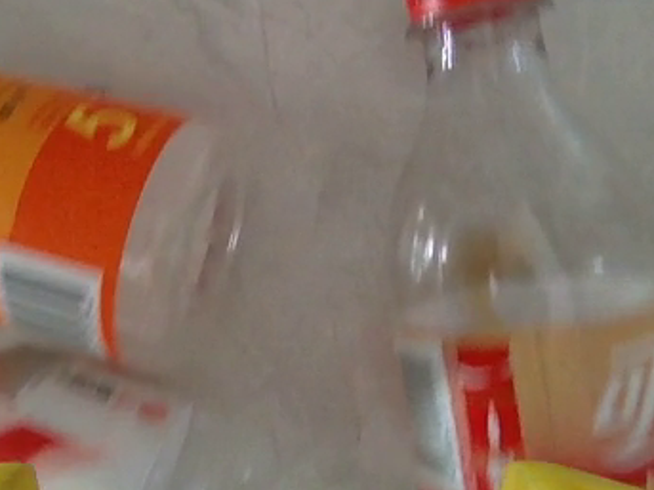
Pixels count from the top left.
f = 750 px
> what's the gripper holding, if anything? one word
nothing
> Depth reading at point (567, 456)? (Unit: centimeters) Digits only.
14.7
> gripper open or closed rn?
open
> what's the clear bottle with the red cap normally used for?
holding drinks
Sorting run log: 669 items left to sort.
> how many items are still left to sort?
There are 669 items left to sort.
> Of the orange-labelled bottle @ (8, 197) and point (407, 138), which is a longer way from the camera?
point (407, 138)
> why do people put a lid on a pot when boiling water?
A lid traps the heat so the water boils faster.
